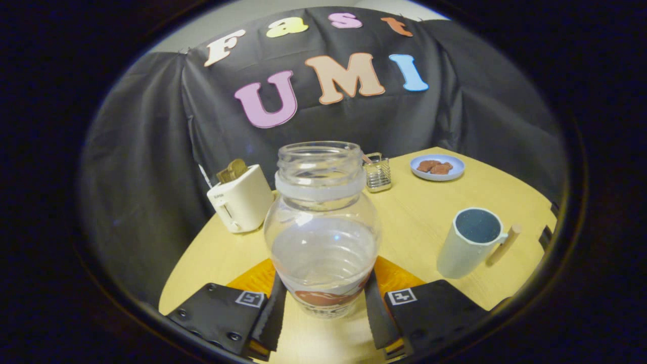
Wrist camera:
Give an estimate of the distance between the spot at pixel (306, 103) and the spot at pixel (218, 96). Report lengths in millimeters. Close to 451 mm.
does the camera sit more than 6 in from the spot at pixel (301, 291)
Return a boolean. false
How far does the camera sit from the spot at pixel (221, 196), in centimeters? 34.5 cm.
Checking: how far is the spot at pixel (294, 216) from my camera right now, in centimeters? The spot at pixel (294, 216) sits about 7.7 cm away.
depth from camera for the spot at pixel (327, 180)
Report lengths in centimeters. Looks like 6.9 cm.
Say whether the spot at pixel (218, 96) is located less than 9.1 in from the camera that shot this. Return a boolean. false
